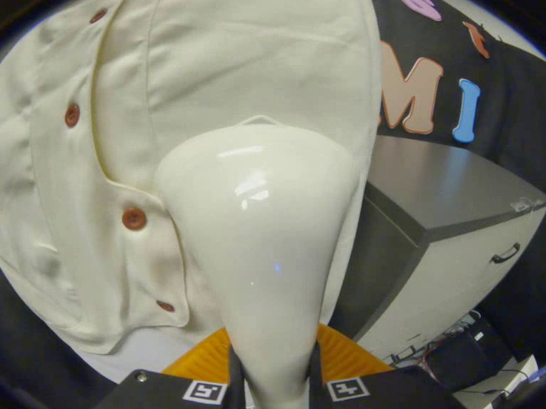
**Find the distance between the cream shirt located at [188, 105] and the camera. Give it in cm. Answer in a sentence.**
The estimated depth of the cream shirt located at [188, 105] from the camera is 10.7 centimeters.

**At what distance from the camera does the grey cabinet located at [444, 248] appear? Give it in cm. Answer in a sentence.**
The estimated depth of the grey cabinet located at [444, 248] from the camera is 15.3 centimeters.

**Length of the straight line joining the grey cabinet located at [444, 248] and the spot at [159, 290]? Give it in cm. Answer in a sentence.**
Taking depth into account, the grey cabinet located at [444, 248] and the spot at [159, 290] are 22.9 centimeters apart.

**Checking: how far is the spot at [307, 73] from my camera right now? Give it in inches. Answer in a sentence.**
The spot at [307, 73] lies at roughly 4.3 inches from the camera.

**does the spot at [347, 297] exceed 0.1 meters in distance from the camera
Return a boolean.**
true

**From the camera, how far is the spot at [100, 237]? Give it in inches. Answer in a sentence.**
From the viewpoint of this photo, the spot at [100, 237] is 4.9 inches away.

